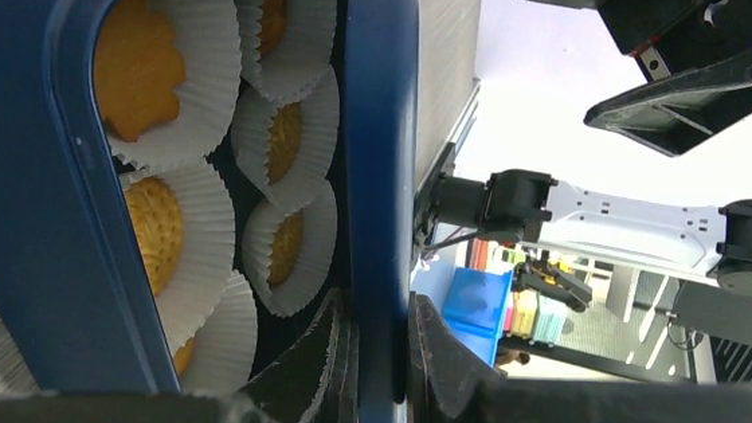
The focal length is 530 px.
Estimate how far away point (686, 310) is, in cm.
114.8
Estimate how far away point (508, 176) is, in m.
0.651
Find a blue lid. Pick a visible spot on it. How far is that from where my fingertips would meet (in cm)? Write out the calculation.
Where the fingertips would meet: pixel (380, 298), depth ≈ 14.9 cm
Blue lid: pixel (383, 2), depth ≈ 9.0 cm
Ahead = object depth - fingertip depth = 9.0 - 14.9 = -5.9 cm
Right of the fingertips ≈ 0.2 cm
Down from the fingertips ≈ -5.8 cm
Straight-line distance = √(ahead² + right² + down²) = √((-5.9)² + 0.2² + (-5.8)²) = 8.3 cm
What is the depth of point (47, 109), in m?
0.103
